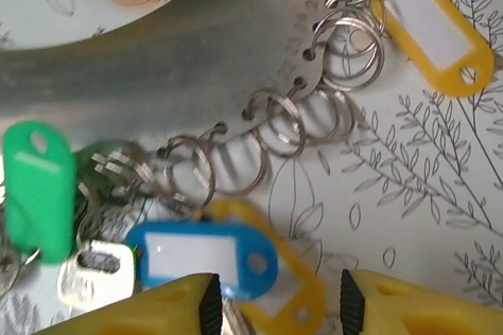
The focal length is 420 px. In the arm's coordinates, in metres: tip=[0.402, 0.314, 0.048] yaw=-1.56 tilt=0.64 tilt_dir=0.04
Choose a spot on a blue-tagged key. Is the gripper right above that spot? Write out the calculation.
Blue-tagged key: at (204, 261)
Going straight down, the gripper lands at: (282, 276)
Gap right in the picture ≈ -0.022 m
Gap up in the picture ≈ 0.004 m
Picture right, in the arm's axes = (cos(yaw), sin(yaw)) = (cos(-1.56), sin(-1.56)) = (0.011, -1.000)
Picture up, in the arm's axes = (-sin(yaw), cos(yaw)) = (1.000, 0.011)
Move = gap right × picture right + gap up × picture up = -0.022 × (0.011, -1.000) + 0.004 × (1.000, 0.011) = (0.004, 0.022) m
Target = tip + move = (0.402, 0.314) + (0.004, 0.022) = (0.406, 0.336) m
Distance to move = √(0.004² + 0.022²) = 0.022 m
Lined up (within 0.02 m)? 0.022 ≥ 0.02, so no
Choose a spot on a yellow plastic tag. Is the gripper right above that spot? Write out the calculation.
Yellow plastic tag: at (432, 28)
Going straight down, the gripper lands at: (282, 276)
Gap right in the picture ≈ 0.051 m
Gap up in the picture ≈ 0.076 m
Picture right, in the arm's axes = (cos(yaw), sin(yaw)) = (cos(-1.56), sin(-1.56)) = (0.011, -1.000)
Picture up, in the arm's axes = (-sin(yaw), cos(yaw)) = (1.000, 0.011)
Move = gap right × picture right + gap up × picture up = 0.051 × (0.011, -1.000) + 0.076 × (1.000, 0.011) = (0.077, -0.050) m
Target = tip + move = (0.402, 0.314) + (0.077, -0.050) = (0.479, 0.264) m
Distance to move = √(0.077² + (-0.050)²) = 0.092 m
Lined up (within 0.02 m)? 0.092 ≥ 0.02, so no
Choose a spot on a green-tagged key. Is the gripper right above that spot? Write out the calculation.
Green-tagged key: at (37, 187)
Going straight down, the gripper lands at: (282, 276)
Gap right in the picture ≈ -0.068 m
Gap up in the picture ≈ 0.026 m
Picture right, in the arm's axes = (cos(yaw), sin(yaw)) = (cos(-1.56), sin(-1.56)) = (0.011, -1.000)
Picture up, in the arm's axes = (-sin(yaw), cos(yaw)) = (1.000, 0.011)
Move = gap right × picture right + gap up × picture up = -0.068 × (0.011, -1.000) + 0.026 × (1.000, 0.011) = (0.025, 0.068) m
Target = tip + move = (0.402, 0.314) + (0.025, 0.068) = (0.427, 0.382) m
Distance to move = √(0.025² + 0.068²) = 0.072 m
Lined up (within 0.02 m)? 0.072 ≥ 0.02, so no
